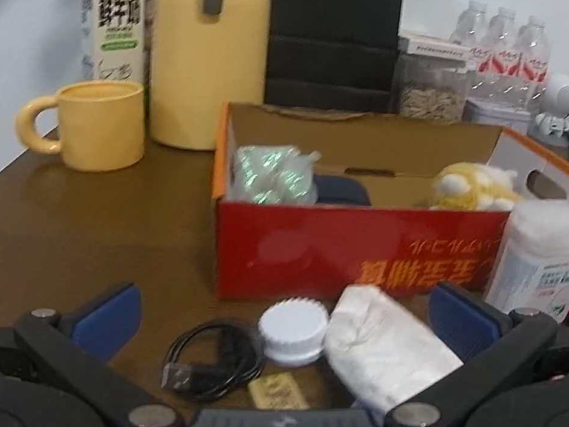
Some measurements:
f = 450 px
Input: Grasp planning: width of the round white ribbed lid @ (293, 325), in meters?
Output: 0.035 meters
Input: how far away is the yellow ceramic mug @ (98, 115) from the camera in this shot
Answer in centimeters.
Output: 41.3 centimeters
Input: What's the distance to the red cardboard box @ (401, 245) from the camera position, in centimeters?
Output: 26.6 centimeters
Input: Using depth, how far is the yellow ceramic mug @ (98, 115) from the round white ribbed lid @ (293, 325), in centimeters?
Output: 29.2 centimeters
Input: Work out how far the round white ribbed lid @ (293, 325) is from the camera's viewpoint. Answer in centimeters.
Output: 23.6 centimeters
